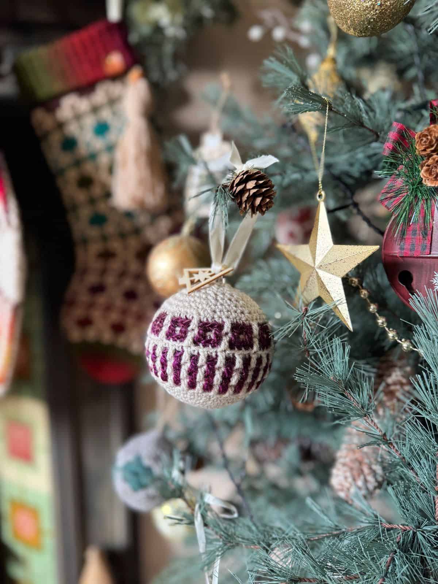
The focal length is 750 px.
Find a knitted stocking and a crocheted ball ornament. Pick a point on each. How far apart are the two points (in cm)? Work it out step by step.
Knitted stocking: pixel (86, 195), depth: about 91.9 cm
Crocheted ball ornament: pixel (210, 346), depth: about 50.5 cm
Offset across the image: about 22.0 cm
Depth offset = 91.9 - 50.5 = 41.4 cm
Total distance = sqrt(offset across the image^2 + depth offset^2) = sqrt(22.0^2 + 41.4^2) = 46.9 cm
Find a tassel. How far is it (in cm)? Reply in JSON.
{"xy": [138, 154], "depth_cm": 84.1}
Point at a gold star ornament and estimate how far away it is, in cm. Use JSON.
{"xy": [326, 265], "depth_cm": 53.2}
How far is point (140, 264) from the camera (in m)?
0.944
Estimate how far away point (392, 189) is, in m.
0.521
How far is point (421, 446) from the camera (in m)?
0.510
